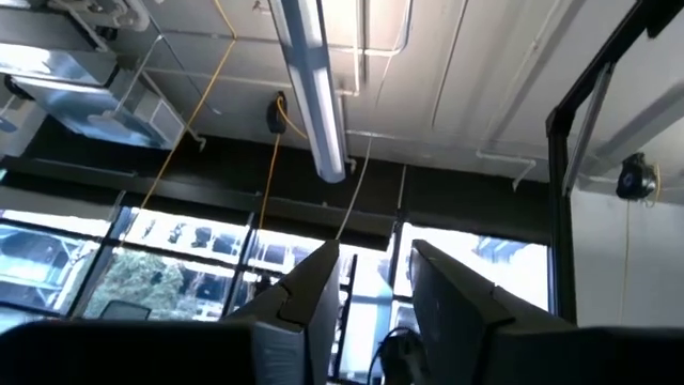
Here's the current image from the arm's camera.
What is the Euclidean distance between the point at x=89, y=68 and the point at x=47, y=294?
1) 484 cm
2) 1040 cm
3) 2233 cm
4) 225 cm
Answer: 4) 225 cm
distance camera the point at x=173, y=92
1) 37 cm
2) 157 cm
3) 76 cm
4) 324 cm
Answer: 4) 324 cm
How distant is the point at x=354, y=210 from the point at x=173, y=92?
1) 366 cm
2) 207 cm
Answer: 2) 207 cm
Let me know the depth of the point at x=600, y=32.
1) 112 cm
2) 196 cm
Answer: 2) 196 cm
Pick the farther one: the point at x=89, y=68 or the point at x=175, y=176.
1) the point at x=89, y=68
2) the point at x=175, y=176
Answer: 2) the point at x=175, y=176
